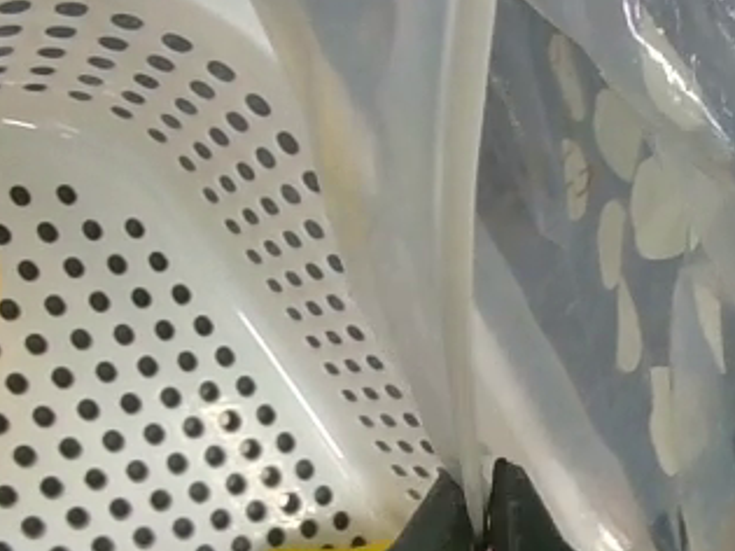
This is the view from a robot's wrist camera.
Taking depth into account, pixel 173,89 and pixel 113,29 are 2.6 centimeters apart.
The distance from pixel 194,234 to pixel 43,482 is 8.5 centimeters.
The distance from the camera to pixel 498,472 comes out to 13.5 centimeters.
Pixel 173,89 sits 25.0 centimeters from the camera.
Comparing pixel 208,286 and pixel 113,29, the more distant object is pixel 208,286.
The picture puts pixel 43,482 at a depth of 27.3 centimeters.
